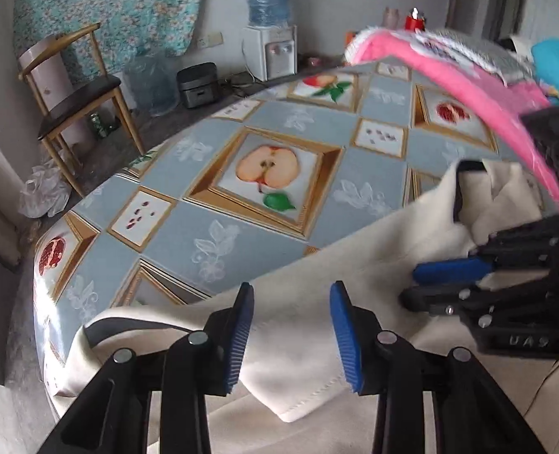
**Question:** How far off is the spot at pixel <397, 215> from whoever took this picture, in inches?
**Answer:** Somewhere near 7.7 inches.

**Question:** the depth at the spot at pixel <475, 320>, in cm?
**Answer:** I'd say 9.5 centimetres.

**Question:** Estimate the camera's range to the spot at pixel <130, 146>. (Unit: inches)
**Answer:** It's about 45.3 inches away.

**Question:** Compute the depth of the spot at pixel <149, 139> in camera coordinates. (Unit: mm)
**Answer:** Estimated at 1166 millimetres.

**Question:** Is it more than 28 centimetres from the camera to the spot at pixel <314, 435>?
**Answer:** nope

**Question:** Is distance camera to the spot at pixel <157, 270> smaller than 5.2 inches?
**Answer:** nope

